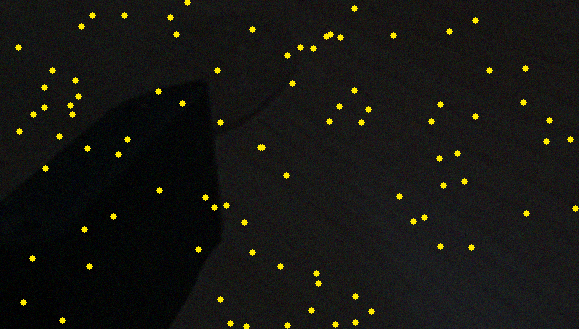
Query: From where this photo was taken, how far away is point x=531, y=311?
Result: 14.4 cm
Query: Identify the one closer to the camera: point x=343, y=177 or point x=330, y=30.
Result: point x=343, y=177
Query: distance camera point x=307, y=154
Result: 19.8 cm
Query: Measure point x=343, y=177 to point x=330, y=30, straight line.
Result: 6.7 cm
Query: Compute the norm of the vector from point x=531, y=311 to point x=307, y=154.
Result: 7.8 cm
